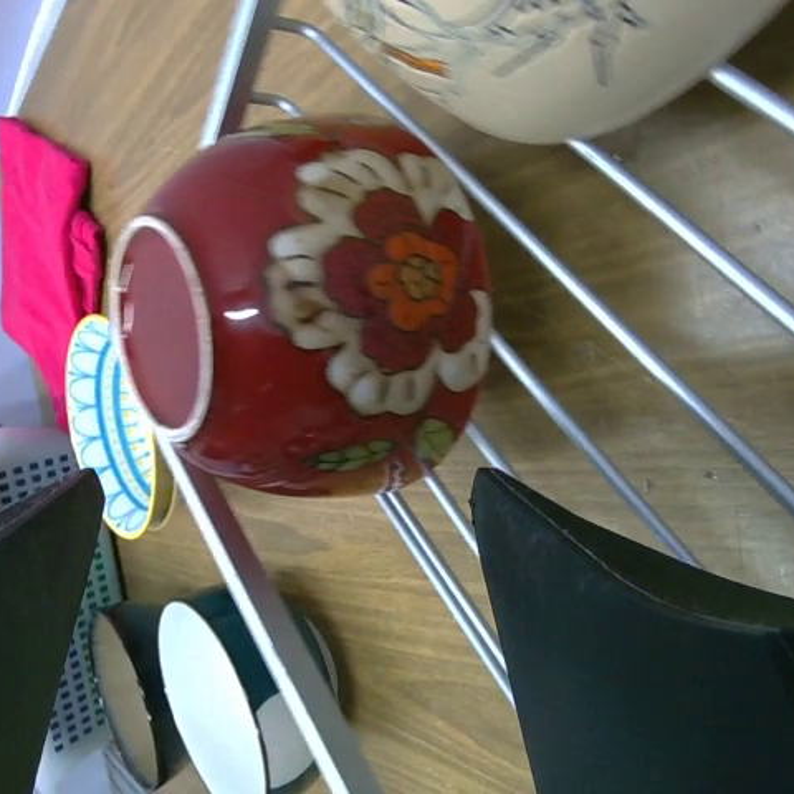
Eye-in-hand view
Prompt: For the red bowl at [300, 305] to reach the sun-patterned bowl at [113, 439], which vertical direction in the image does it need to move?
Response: down

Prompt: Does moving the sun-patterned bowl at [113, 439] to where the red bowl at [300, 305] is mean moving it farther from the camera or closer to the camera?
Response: closer

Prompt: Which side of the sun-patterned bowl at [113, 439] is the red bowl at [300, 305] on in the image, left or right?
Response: right

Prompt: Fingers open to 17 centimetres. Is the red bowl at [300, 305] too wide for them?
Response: no

